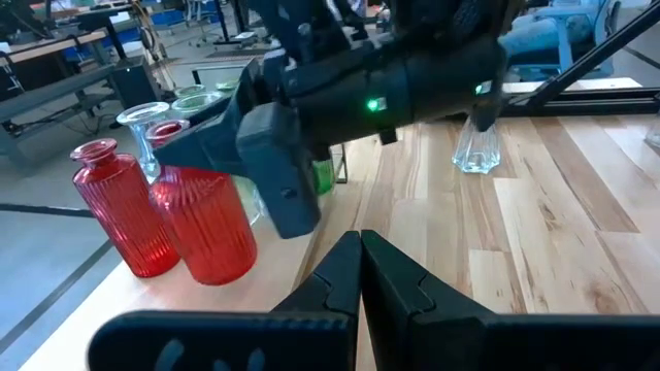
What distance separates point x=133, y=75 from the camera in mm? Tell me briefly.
It's roughly 3232 millimeters from the lens.

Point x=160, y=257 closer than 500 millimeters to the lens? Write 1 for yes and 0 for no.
1

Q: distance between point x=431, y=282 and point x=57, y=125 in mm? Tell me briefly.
Approximately 4635 millimeters.

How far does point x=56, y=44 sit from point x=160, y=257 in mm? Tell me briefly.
Somewhere around 3755 millimeters.

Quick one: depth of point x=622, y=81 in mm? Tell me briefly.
I'd estimate 668 millimeters.

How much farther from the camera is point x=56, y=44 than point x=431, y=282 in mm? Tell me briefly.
Depth difference is 2888 millimeters.

